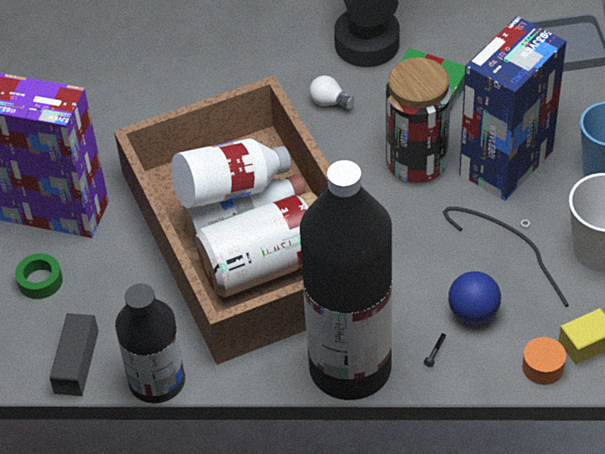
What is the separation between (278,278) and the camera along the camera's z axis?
1726mm

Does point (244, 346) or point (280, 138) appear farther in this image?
point (280, 138)

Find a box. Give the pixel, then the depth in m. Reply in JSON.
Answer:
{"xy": [510, 107], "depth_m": 1.667}

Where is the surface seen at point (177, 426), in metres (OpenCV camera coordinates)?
(-0.218, 0.348, 2.716)

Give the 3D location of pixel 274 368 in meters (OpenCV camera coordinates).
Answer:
(-0.030, 0.150, 1.654)

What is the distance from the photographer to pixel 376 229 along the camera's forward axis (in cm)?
144.5

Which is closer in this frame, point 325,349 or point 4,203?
point 325,349

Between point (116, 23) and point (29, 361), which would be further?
point (116, 23)

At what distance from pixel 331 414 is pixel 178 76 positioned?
0.52 metres

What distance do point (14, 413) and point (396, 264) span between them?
447mm

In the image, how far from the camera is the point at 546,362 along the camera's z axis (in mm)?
1615

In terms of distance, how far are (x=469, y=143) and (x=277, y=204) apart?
0.775 feet

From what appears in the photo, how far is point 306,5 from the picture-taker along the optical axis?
2005 mm

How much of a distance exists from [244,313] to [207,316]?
0.04m

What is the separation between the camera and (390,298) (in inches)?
60.52

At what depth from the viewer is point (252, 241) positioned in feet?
5.46

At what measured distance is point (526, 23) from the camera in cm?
170.9

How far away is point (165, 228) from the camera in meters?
1.68
